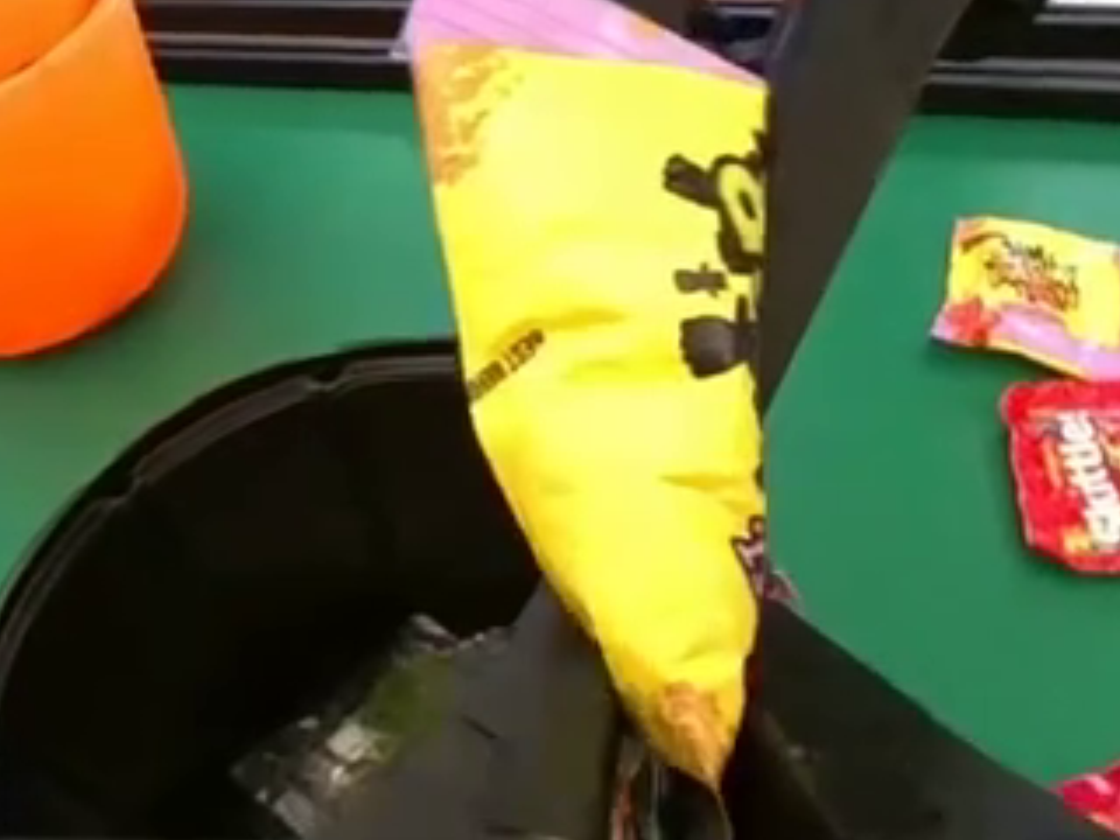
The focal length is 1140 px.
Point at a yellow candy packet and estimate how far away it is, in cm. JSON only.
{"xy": [596, 155], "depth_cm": 8.9}
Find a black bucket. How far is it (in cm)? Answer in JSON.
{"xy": [292, 523], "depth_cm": 31.8}
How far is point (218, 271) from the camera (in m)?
0.527
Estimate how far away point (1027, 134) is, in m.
0.516
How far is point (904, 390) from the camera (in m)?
0.429
